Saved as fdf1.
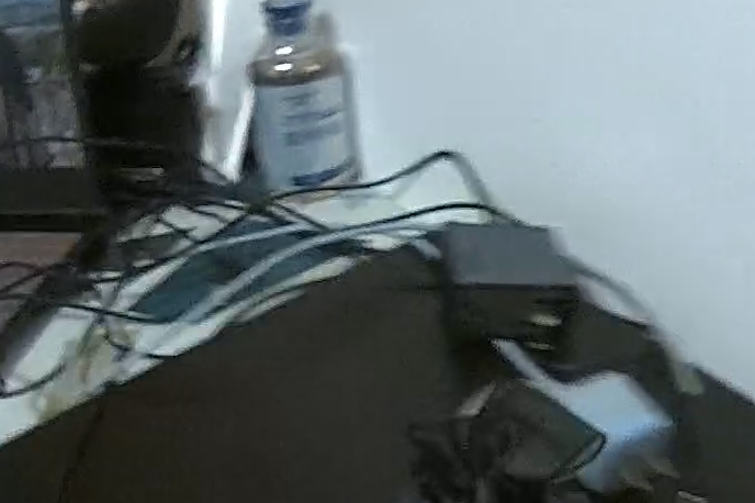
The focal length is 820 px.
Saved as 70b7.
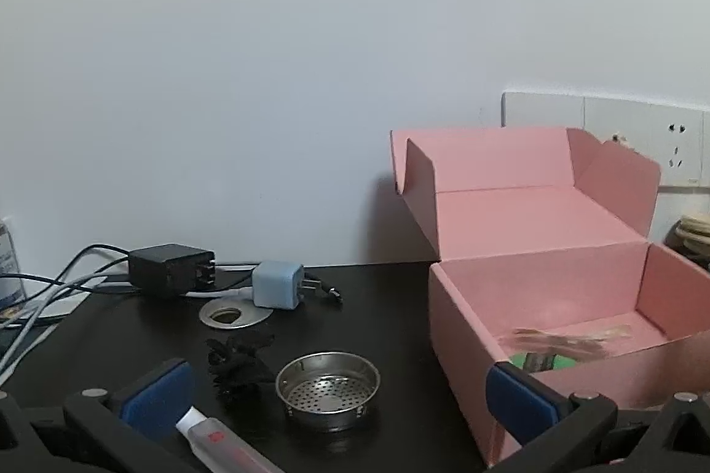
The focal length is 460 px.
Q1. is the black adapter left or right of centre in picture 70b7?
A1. Left.

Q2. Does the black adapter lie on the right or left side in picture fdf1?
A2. Right.

